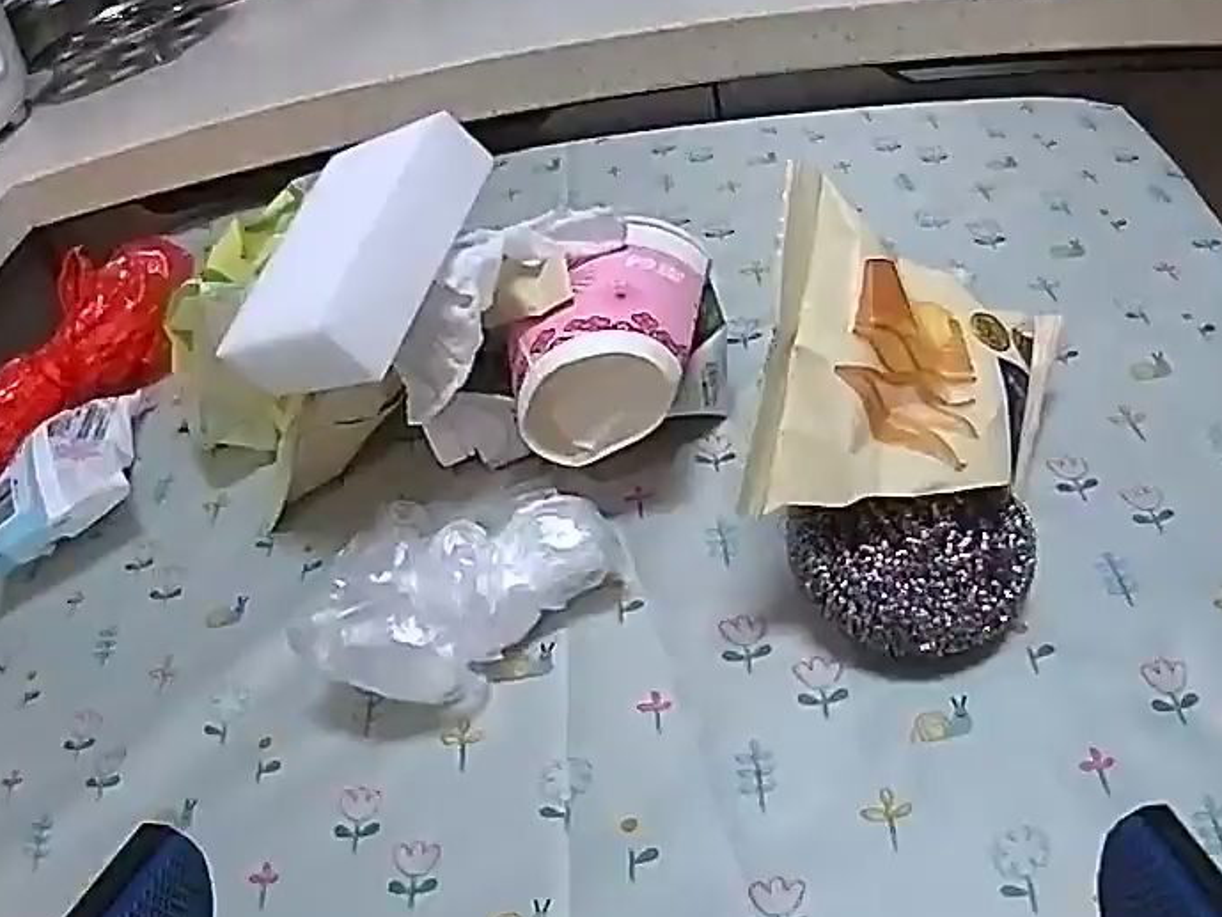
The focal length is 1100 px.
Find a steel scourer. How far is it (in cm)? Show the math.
Position in the image: (910, 577)
Endpoints: (804, 594), (1035, 572)
Size in the image = √((1035 - 804)² + (594 - 572)²) = 232 px
Physical size ≈ 7.3 cm
Distance from the camera = focal length · physical size / size in the image = 1100 · 7.3 / 232 = 34.6 cm
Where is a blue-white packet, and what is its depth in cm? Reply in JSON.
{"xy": [50, 488], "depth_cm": 43.7}
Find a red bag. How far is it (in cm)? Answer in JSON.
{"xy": [77, 346], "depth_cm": 52.5}
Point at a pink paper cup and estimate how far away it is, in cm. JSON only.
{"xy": [609, 364], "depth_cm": 36.1}
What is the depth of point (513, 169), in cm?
65.7
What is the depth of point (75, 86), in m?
0.840
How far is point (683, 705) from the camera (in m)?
0.339
